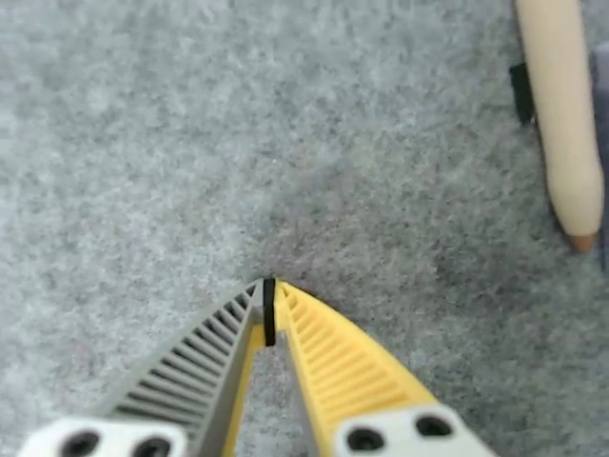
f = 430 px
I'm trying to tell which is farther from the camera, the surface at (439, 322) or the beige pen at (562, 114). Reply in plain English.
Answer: I'd go with the surface at (439, 322).
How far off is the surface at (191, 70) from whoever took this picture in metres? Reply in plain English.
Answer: The depth is 0.091 m.
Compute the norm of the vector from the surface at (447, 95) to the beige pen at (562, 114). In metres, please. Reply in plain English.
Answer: My estimate is 0.024 m.
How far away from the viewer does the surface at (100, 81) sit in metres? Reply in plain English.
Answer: The depth is 0.091 m.
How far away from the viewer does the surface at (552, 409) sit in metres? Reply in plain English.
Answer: It's about 0.125 m away.
